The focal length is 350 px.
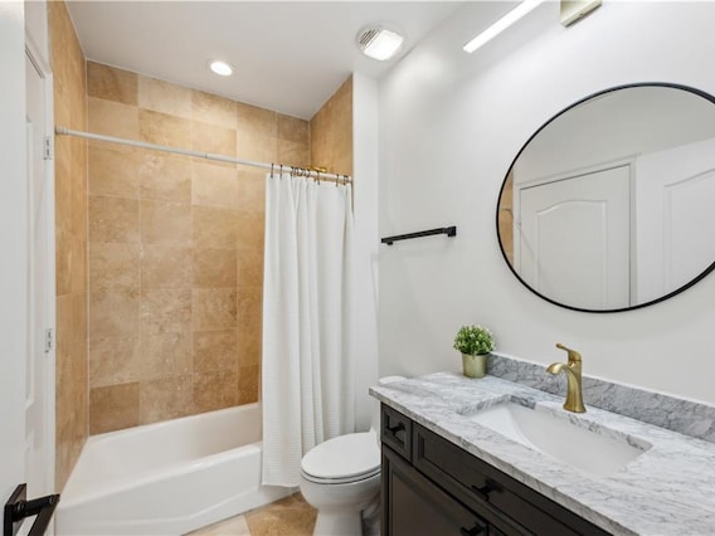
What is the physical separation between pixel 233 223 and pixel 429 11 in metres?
1.80

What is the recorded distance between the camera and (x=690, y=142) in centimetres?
94

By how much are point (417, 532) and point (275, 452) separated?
3.50ft

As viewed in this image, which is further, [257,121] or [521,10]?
[257,121]

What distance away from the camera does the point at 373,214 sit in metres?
2.27

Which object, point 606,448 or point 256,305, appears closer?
point 606,448

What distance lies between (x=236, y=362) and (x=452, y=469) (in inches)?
78.3

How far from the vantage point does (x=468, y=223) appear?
5.28 feet

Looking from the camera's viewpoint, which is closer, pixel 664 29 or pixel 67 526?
pixel 664 29

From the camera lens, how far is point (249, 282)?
264cm

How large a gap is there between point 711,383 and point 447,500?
790 millimetres

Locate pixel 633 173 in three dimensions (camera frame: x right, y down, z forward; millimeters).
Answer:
(867, -298, 1051)

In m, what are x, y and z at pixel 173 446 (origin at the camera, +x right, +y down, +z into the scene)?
(-1.20, 1.17, 2.32)

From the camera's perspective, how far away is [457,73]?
5.50 ft

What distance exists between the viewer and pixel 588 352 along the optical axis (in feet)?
3.80

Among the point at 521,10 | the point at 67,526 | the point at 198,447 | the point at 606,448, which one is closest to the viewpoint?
the point at 606,448

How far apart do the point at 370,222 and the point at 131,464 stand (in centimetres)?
209

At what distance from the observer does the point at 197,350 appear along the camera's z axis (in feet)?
8.07

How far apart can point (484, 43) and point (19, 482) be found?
192 cm

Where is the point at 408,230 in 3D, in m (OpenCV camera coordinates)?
(0.30, -0.22, 2.00)

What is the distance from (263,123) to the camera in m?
2.70

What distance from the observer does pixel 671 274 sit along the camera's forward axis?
97 cm

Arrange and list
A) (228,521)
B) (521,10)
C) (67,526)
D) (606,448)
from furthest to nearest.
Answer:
(228,521) → (67,526) → (521,10) → (606,448)
